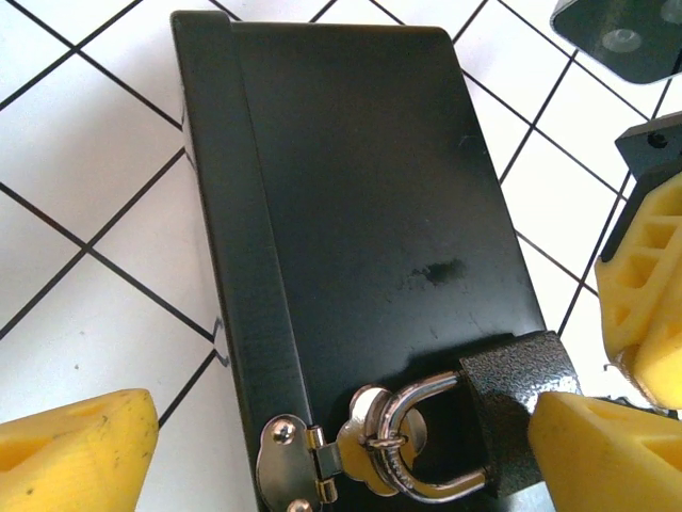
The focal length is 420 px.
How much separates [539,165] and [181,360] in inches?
12.59

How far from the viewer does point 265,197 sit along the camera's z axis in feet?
0.335

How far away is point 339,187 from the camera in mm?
108

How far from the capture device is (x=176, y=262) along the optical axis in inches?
10.46

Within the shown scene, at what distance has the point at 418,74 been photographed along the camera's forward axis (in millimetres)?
123

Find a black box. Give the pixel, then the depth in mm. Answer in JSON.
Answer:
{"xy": [362, 192], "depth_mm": 110}

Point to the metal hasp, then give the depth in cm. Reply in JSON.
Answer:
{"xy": [288, 459], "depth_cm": 8.8}

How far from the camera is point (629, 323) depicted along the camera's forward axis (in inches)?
4.51

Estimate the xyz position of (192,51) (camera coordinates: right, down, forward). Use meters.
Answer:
(-0.037, -0.052, 0.106)

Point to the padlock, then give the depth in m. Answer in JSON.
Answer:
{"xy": [522, 400], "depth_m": 0.096}

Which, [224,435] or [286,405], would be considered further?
[224,435]

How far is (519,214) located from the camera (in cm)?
34.1

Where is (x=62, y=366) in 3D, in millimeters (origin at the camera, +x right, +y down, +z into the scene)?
(-156, 61, 236)

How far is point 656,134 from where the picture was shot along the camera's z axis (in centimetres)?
14.9

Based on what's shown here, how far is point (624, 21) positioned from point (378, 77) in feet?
0.239

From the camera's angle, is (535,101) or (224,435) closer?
(224,435)

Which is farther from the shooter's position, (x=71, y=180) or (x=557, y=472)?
(x=71, y=180)

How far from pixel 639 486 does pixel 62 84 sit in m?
0.345

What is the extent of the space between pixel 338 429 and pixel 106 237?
0.227m

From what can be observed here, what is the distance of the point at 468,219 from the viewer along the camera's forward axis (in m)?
0.118
